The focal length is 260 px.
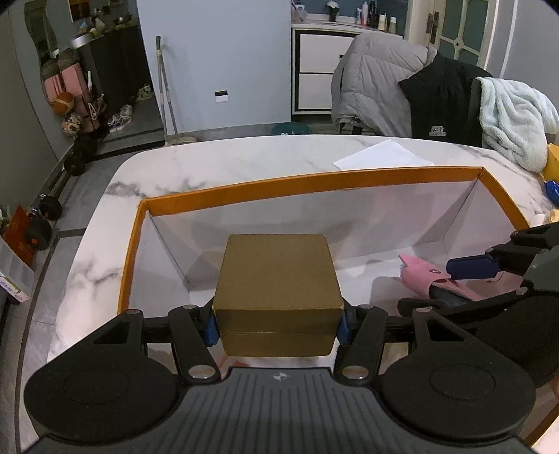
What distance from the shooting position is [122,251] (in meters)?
0.27

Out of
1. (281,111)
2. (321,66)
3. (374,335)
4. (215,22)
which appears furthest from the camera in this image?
(281,111)

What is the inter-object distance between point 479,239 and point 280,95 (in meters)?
1.67

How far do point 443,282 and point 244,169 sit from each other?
290mm

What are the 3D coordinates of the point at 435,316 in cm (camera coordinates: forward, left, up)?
(8.1, -5.8, -3.1)

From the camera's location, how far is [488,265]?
0.466 feet

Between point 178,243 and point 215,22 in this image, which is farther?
point 215,22

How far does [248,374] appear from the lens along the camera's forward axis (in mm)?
59

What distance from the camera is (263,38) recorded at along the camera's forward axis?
1.24m

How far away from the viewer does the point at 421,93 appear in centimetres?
59.1

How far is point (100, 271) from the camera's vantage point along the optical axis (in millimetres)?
254

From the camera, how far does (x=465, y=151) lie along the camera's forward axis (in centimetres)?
41.0

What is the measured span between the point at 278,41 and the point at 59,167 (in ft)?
6.61

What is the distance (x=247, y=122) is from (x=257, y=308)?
1815 mm

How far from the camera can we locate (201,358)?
0.217 feet

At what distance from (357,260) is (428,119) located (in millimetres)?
632

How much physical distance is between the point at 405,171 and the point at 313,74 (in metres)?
1.67

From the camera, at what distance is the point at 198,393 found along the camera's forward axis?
51mm

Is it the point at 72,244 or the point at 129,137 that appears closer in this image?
the point at 72,244

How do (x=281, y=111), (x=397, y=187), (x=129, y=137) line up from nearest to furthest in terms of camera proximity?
(x=397, y=187)
(x=281, y=111)
(x=129, y=137)

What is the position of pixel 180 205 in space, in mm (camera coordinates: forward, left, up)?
(169, 67, 19)

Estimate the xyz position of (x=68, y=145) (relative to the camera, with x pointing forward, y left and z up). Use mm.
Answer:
(1732, 1967, 824)

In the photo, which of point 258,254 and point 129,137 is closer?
point 258,254
